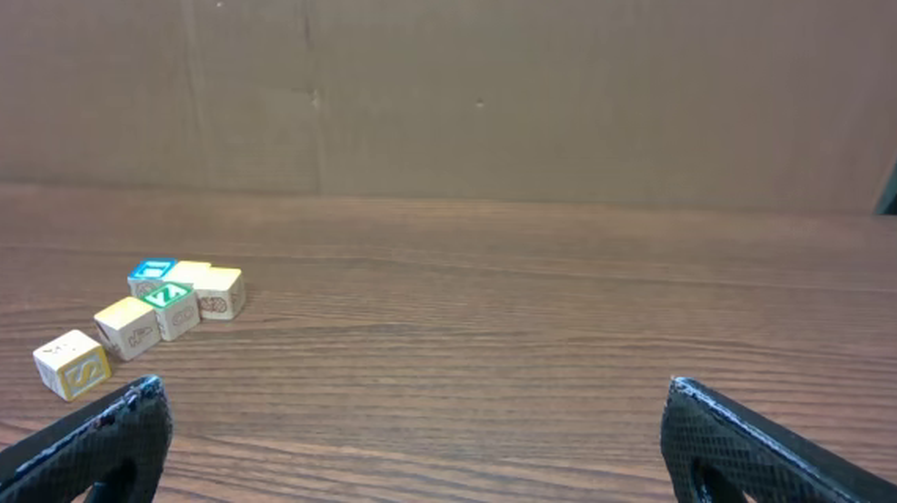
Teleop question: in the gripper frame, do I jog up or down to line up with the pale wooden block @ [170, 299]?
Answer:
In the gripper's own frame, pointing straight at the pale wooden block @ [170, 299] requires the gripper to move down.
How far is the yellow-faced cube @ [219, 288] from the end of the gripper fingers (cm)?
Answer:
About 35 cm from the yellow-faced cube @ [219, 288].
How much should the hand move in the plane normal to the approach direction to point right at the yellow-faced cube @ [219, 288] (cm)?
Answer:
The in-plane displacement from the gripper axis to the yellow-faced cube @ [219, 288] amounts to 15 cm left and 15 cm down.
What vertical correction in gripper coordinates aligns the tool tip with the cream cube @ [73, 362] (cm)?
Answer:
The up/down move of the end effector in its own frame that lines it up with the cream cube @ [73, 362] is 15 cm down.
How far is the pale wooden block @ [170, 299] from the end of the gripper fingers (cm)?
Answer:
About 35 cm from the pale wooden block @ [170, 299].
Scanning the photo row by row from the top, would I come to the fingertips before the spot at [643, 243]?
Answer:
No.
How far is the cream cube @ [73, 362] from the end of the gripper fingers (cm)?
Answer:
About 33 cm from the cream cube @ [73, 362].
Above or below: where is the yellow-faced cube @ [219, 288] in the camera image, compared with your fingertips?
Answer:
The yellow-faced cube @ [219, 288] appears above the fingertips in the camera image.
